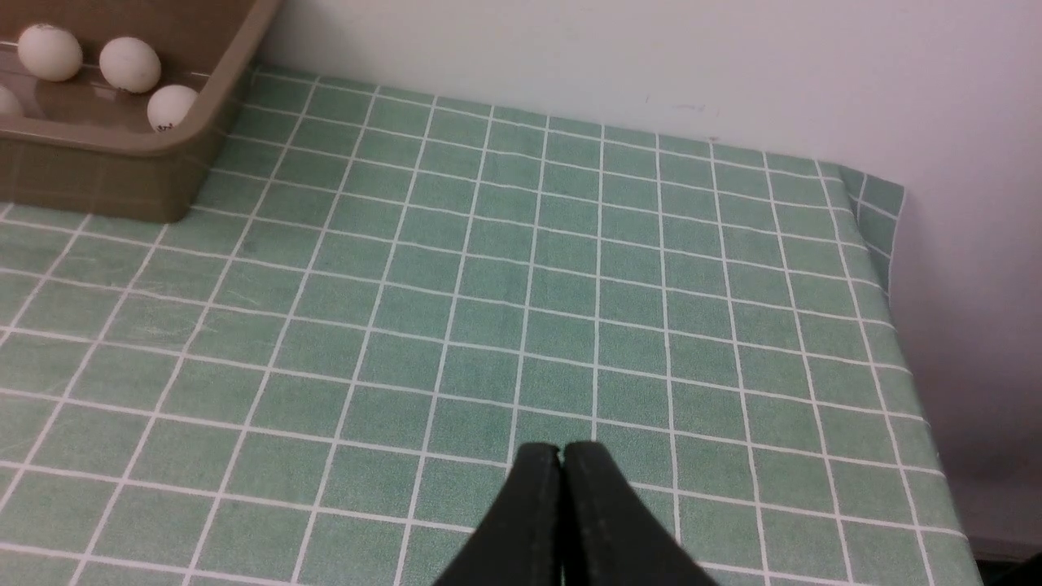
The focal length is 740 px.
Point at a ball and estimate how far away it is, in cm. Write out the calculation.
Position in the image: (128, 59)
Edge pixels: (122, 88), (138, 39)
Size in the image = √((138 - 122)² + (88 - 39)²) = 52 px
True size ≈ 3.8 cm
Distance from the camera = focal length × true size / size in the image = 740 × 3.8 / 52 = 54.1 cm
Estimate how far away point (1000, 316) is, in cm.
81.0
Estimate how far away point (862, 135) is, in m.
0.642
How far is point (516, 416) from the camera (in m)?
0.435
